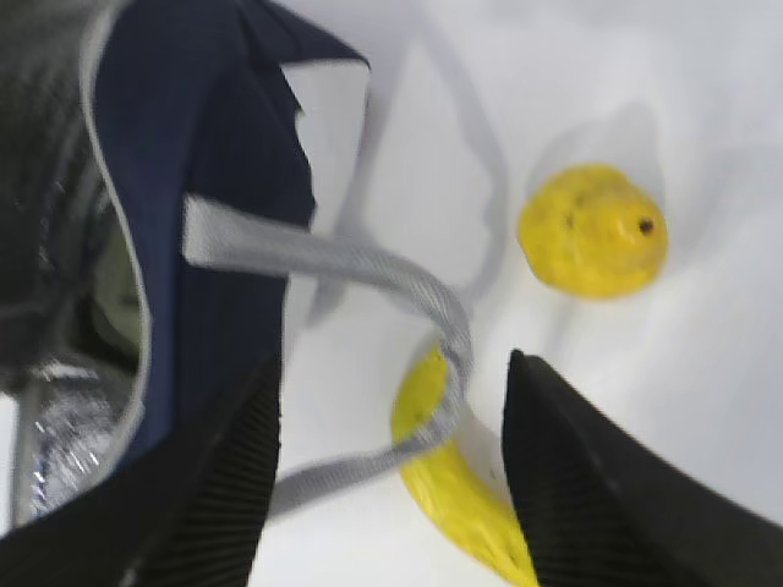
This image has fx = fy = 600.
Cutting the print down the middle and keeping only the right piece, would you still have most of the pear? yes
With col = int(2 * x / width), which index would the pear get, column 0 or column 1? column 1
